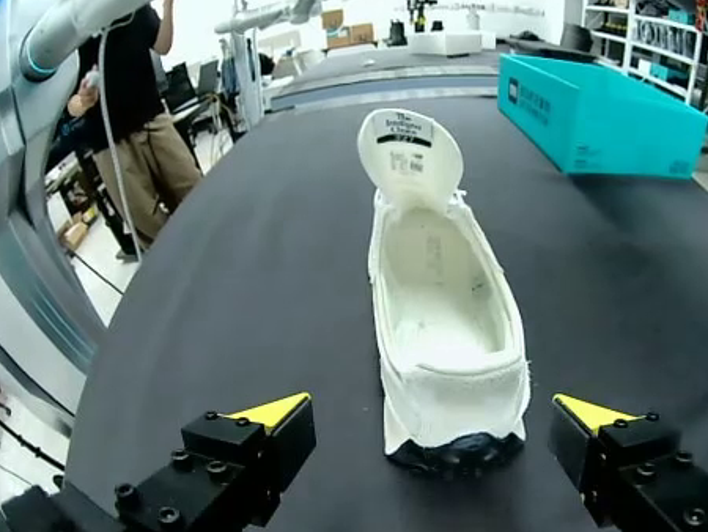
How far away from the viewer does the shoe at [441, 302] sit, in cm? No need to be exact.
23 cm
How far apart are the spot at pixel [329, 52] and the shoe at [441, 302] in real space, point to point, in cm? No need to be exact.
451 cm
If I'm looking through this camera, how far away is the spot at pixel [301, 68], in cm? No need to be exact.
373 cm
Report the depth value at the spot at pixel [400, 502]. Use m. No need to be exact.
0.17 m
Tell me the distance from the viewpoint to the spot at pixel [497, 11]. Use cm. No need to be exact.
296 cm
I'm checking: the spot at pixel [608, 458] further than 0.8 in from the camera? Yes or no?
yes
